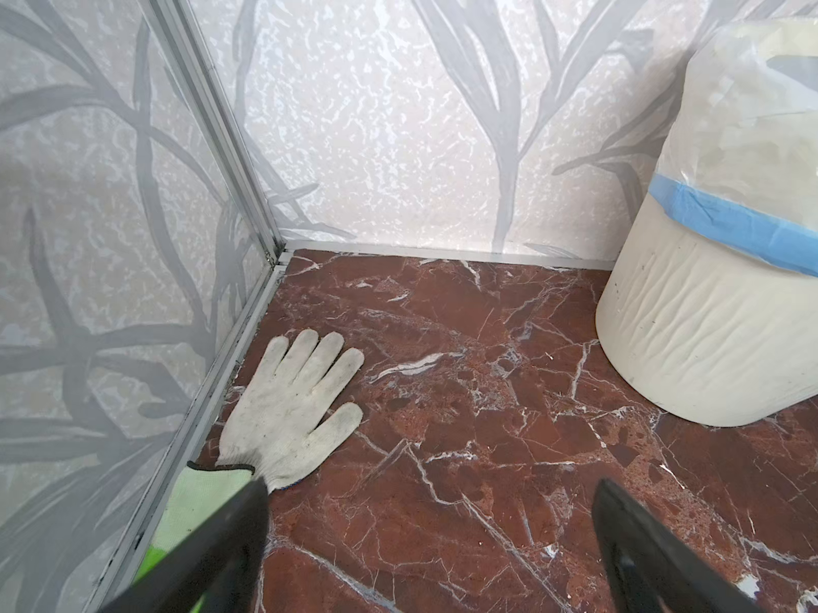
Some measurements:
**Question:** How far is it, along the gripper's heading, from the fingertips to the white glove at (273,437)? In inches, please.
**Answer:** 8.5

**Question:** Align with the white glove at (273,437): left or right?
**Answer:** left

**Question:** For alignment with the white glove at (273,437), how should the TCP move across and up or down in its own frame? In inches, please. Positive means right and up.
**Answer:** (-6.6, -7.9)

